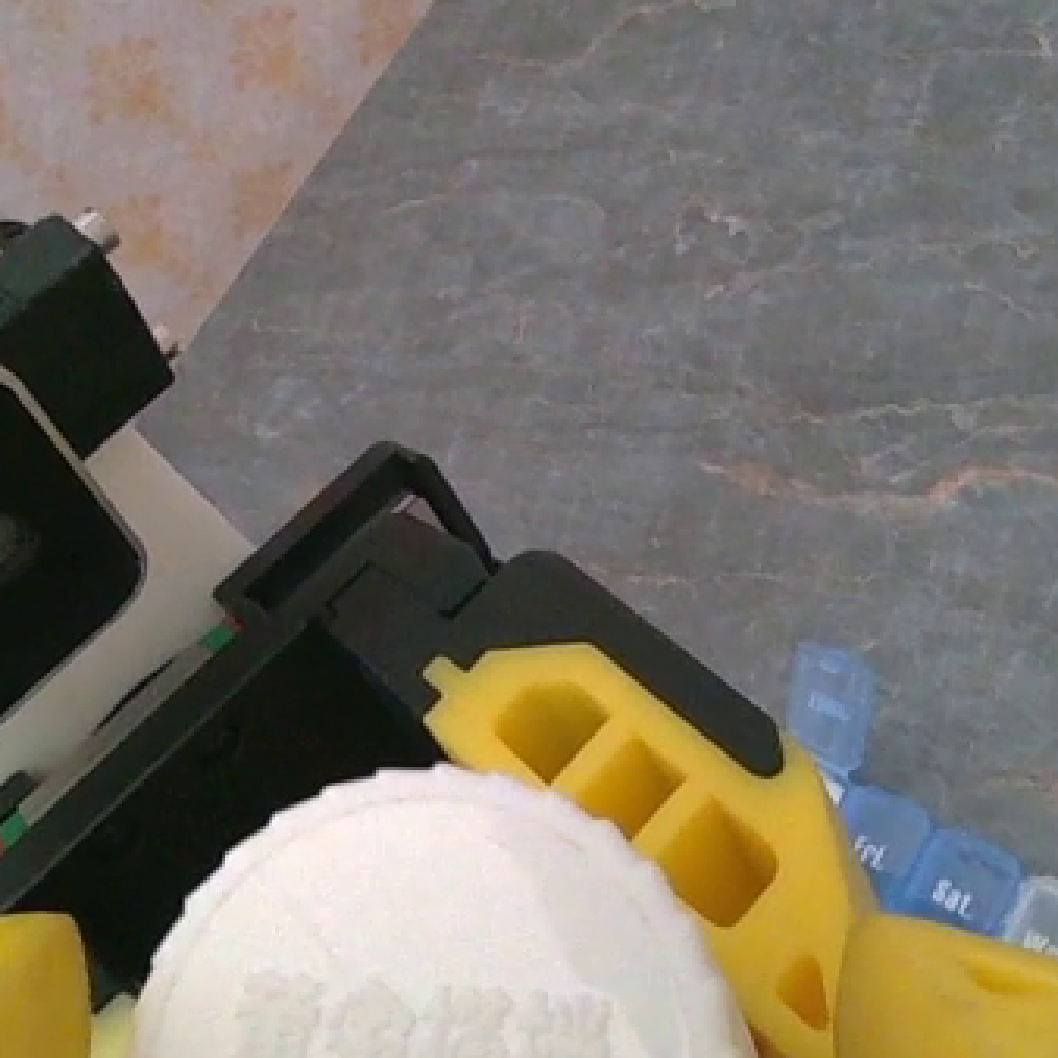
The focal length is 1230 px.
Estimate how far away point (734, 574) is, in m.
0.471
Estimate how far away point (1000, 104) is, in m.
0.484
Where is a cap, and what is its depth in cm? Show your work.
Position in the image: (442, 1040)
Edges: (136, 1020), (740, 1020)
Apparent size = 740 − 136 = 604 px
Real size ≈ 4.0 cm
Depth = focal length × real size ÷ apparent size = 1230 × 4.0 ÷ 604 = 8.1 cm
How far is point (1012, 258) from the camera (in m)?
0.455
